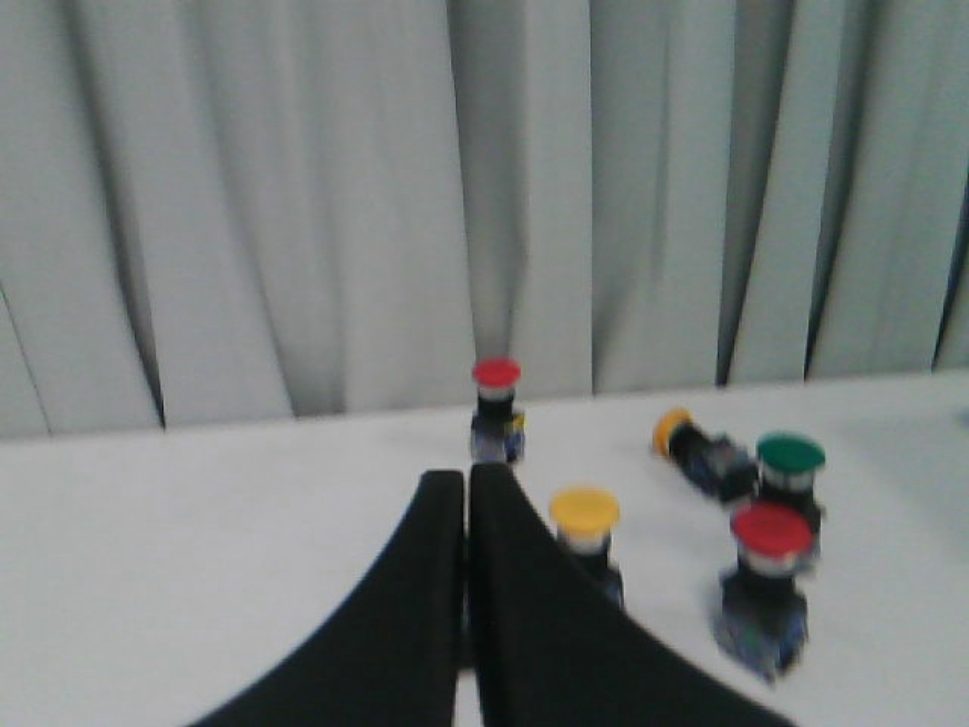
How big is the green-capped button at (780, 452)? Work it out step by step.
Real size ≈ 3.6 cm
Edge pixels: (757, 452), (822, 452)
Size in the image = 822 - 757 = 65 px
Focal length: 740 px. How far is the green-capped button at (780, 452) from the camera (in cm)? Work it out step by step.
Depth = focal length × real size / size in the image = 740 × 3.6 / 65 = 41.0 cm
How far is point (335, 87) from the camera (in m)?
0.573
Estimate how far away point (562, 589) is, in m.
0.080
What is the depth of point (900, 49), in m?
0.592
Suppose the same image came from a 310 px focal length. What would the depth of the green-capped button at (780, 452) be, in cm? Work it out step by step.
Depth = focal length × real size / size in the image = 310 × 3.6 / 65 = 17.2 cm
